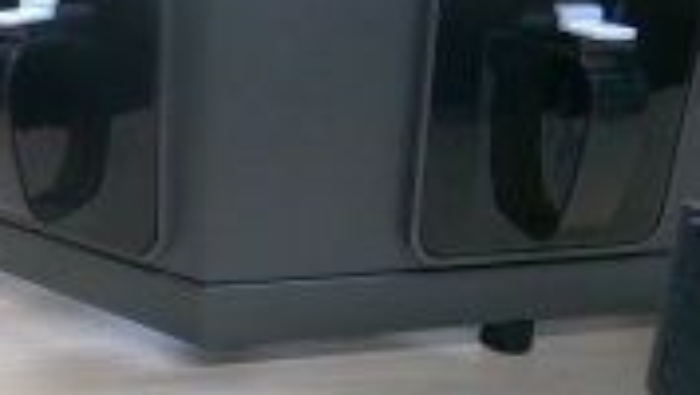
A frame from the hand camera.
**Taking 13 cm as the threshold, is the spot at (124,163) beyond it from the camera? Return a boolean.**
true

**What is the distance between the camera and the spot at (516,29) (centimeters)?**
23.0 cm

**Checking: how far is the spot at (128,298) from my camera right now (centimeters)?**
23.4 cm

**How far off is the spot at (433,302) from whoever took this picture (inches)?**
9.9 in

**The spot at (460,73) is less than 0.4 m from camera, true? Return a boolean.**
true

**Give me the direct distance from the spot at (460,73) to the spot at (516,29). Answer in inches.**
0.7 in

